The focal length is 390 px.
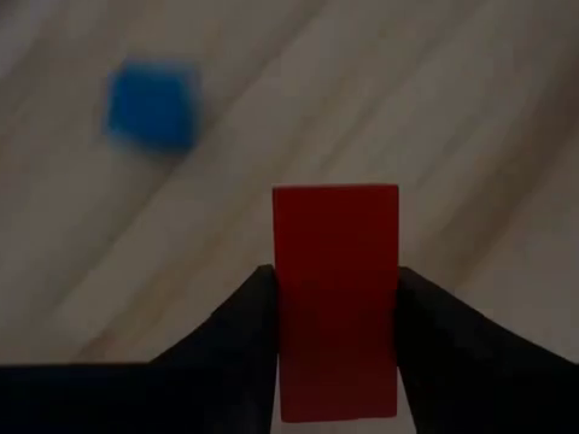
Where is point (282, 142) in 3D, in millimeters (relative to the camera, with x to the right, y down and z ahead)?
(-3, -33, 175)

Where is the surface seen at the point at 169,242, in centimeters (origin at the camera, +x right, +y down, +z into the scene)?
(-5.3, 1.1, 17.4)

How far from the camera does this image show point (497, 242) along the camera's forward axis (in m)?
0.176

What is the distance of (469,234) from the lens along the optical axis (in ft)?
0.576

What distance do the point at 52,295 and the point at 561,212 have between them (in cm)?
23.3

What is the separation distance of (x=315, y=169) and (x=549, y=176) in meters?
0.109

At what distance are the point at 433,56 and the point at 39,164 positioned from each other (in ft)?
0.600

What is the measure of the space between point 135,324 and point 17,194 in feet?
0.251

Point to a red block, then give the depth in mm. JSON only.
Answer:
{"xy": [335, 229], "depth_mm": 92}

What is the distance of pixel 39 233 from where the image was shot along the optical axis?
0.173 metres

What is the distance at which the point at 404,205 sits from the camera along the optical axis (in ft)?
0.575

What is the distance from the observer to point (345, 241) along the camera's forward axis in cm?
9.2

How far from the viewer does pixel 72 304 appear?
17.2cm

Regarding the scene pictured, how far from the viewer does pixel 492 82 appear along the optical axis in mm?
177

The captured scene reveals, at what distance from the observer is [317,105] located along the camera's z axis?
176 millimetres
